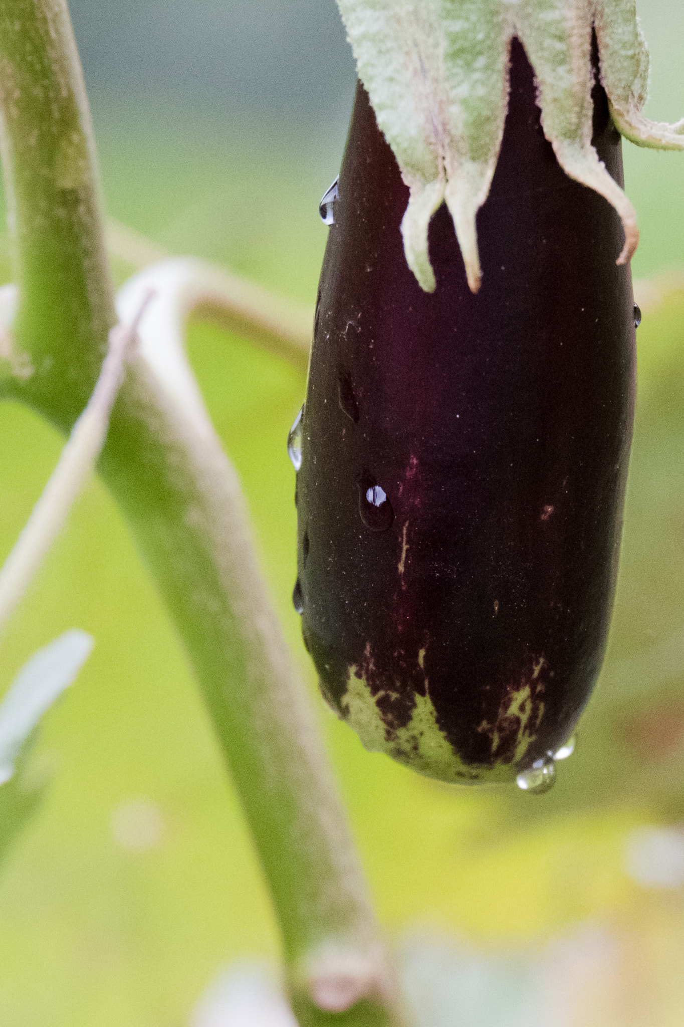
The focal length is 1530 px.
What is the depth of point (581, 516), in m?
0.233
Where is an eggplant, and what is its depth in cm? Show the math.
Pixel: (466, 455)
Endpoints: (445, 779), (512, 44)
Apparent size = √((512 − 445)² + (779 − 44)²) = 738 px
True size ≈ 11.0 cm
Distance = focal length × true size ÷ apparent size = 1530 × 11.0 ÷ 738 = 22.8 cm
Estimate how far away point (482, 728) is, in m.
0.246
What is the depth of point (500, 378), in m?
0.219
